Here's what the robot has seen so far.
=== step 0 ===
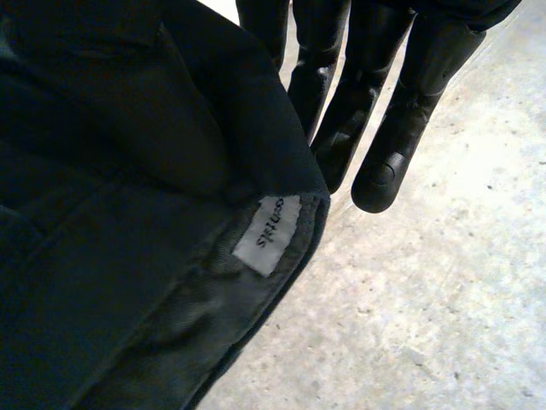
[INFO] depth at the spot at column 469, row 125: 79cm.
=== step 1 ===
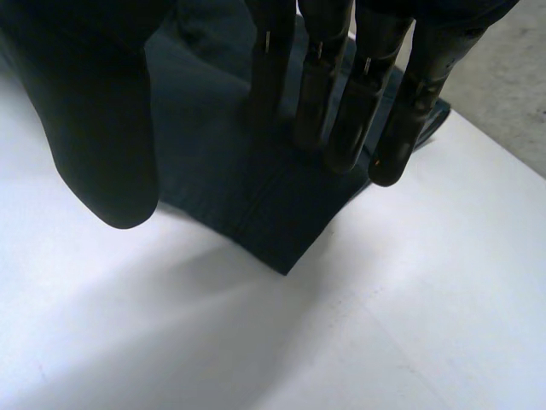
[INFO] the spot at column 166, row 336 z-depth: 15cm.
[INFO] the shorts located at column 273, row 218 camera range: 20cm.
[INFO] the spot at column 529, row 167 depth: 57cm.
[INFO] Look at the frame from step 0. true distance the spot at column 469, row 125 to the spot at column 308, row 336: 61cm.
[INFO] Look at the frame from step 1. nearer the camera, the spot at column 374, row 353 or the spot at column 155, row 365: The spot at column 155, row 365.
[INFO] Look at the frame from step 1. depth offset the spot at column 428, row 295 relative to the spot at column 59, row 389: 11cm.
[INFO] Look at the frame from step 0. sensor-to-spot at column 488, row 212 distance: 70cm.
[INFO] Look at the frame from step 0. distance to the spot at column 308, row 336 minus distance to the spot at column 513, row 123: -11cm.
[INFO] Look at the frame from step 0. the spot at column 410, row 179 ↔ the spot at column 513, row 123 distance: 28cm.
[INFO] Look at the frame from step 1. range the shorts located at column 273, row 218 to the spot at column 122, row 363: 11cm.
